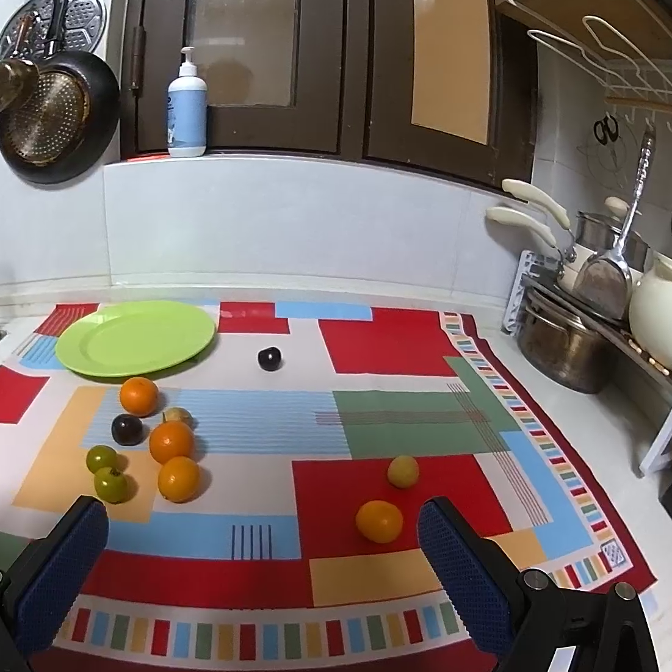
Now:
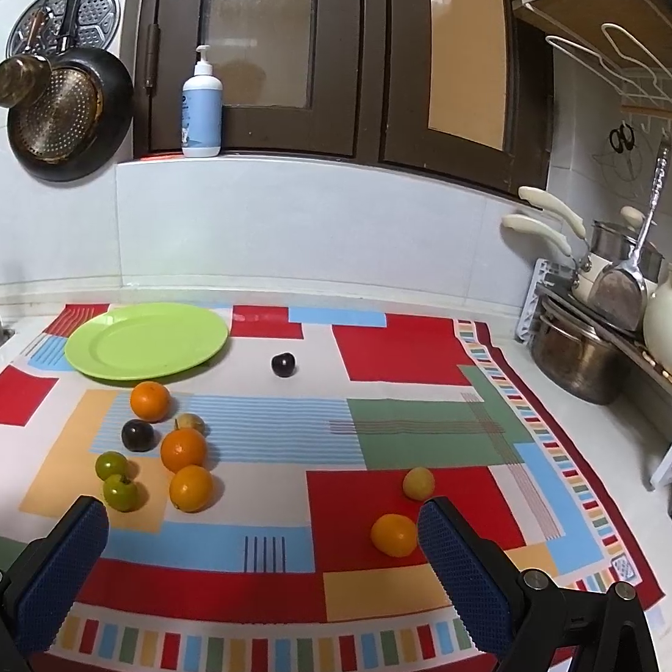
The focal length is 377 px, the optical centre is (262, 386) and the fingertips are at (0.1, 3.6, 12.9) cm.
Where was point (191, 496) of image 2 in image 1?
[179, 486]
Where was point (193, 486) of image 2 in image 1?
[180, 476]
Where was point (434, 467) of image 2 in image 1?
[419, 455]
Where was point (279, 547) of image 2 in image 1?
[266, 535]
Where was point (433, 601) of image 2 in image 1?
[420, 586]
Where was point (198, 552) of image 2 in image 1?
[186, 540]
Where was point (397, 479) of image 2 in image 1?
[381, 467]
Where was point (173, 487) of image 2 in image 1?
[161, 479]
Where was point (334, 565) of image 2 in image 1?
[319, 551]
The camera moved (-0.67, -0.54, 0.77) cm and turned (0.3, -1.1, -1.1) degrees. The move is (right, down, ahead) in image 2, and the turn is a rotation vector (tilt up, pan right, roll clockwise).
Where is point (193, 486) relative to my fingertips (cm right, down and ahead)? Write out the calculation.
Match in image 1: (180, 476)
Lens distortion: small
With the camera's turn undone = (180, 476) rotated by (-0.3, 1.1, 1.1) degrees = (186, 476)
Parallax in y = 476 - 486 = -10 px
Pixels from centre = 476 - 386 = 90 px
Depth = (focal length × move down - pixels from centre × move ahead) / parallax = (377 × (-0.54) - 90 × 0.77) / (-10) = (-203.58 - 69.3) / (-10) = -272.88 / (-10) = 27.3 cm
Right of the camera ≈ -5.2 cm
Down from the camera ≈ 7.5 cm
Offset = (right, down, depth) - fingertips = (-5.2, 7.5, 27.3) - (0.1, 3.6, 12.9) = (-5.3, 3.9, 14.4) cm
Between the fingers? no
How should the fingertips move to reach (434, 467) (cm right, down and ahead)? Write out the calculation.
Match in image 1: (419, 455)
Lens distortion: too large to triangulate
Depth by eye ≈ 32.7 cm
Right of the camera ≈ 16.3 cm
Down from the camera ≈ 7.7 cm
Offset = (right, down, depth) - fingertips = (16.3, 7.7, 32.7) - (0.1, 3.6, 12.9) = (16.2, 4.1, 19.8) cm
Between the fingers? no
